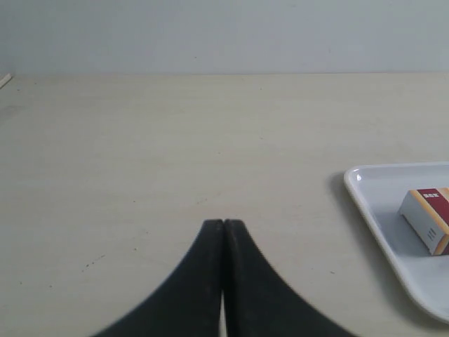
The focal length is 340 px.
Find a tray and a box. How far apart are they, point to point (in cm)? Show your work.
Tray: at (372, 211), depth ≈ 36.8 cm
Box: at (429, 217), depth ≈ 31.5 cm
Offset in the image plane ≈ 2.9 cm
Depth offset = 36.8 - 31.5 = 5.3 cm
Straight-line distance = sqrt(offset in the image plane^2 + depth offset^2) = sqrt(2.9^2 + 5.3^2) = 6.0 cm
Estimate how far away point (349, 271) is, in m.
0.308
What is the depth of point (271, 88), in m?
0.621
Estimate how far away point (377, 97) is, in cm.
59.5
